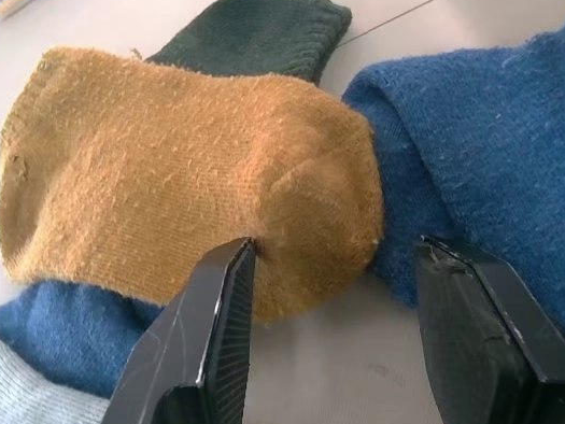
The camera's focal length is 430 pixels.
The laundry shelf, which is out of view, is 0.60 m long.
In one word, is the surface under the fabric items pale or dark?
Pale

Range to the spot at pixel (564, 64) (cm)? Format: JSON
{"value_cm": 8.7}

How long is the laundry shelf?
The laundry shelf is 0.60 m long.

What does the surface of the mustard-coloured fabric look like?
It looks fuzzy and knitted, with little bits of pilling.

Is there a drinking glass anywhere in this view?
No, there isn't one.

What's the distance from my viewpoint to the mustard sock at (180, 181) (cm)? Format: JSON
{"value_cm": 11.2}

